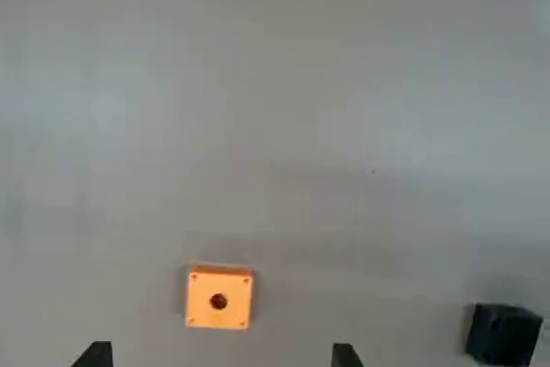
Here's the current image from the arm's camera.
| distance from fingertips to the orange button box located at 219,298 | 31 centimetres |
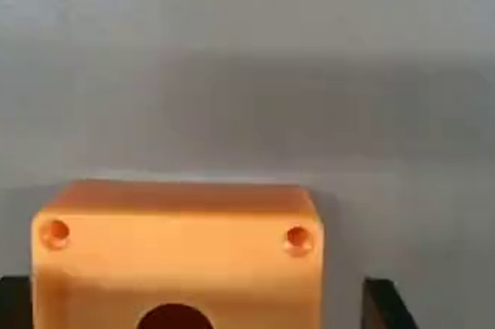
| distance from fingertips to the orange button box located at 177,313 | 1 centimetre |
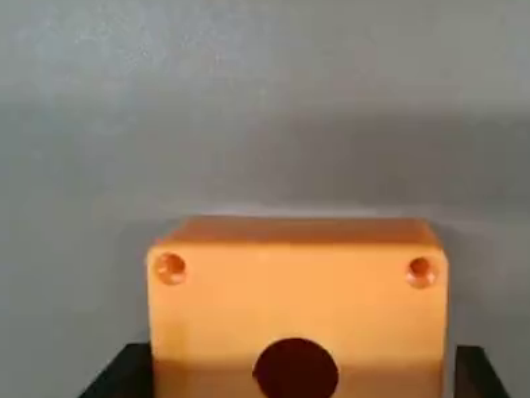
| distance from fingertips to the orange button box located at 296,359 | 2 centimetres |
